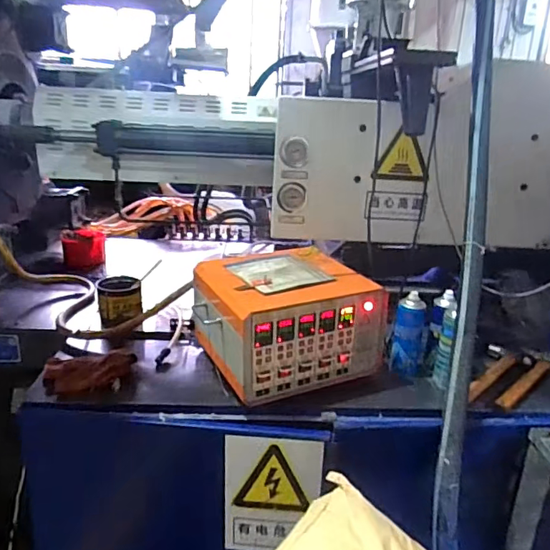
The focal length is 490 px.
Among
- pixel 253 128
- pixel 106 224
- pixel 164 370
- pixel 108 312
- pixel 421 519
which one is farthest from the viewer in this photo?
pixel 106 224

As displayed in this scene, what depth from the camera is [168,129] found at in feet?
4.704

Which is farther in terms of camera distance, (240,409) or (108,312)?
(108,312)

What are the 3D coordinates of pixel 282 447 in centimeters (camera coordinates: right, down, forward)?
(1.5, 34.3, 98.2)

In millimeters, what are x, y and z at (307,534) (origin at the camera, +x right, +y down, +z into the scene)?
(49, 396, 754)

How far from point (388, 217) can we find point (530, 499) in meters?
0.716

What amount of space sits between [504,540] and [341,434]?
469 mm

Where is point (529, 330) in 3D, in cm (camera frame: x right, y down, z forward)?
(75.8, 16.6, 147.0)

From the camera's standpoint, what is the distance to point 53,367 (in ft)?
3.512

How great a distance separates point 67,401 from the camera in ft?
3.474

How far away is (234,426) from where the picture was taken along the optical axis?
99.5 cm

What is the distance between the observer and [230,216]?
214.3 cm

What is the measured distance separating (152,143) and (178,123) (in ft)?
0.322

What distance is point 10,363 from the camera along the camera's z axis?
1303 millimetres

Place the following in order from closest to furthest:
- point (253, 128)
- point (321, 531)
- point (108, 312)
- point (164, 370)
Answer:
point (321, 531)
point (164, 370)
point (108, 312)
point (253, 128)

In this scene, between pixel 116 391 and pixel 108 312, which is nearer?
pixel 116 391

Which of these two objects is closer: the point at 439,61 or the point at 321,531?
the point at 321,531

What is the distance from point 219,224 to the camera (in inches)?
86.27

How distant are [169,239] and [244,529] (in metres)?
1.395

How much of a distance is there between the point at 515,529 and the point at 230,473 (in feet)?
2.115

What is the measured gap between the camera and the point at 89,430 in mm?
1439

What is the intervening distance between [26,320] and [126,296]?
0.877 ft

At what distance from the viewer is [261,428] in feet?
3.261
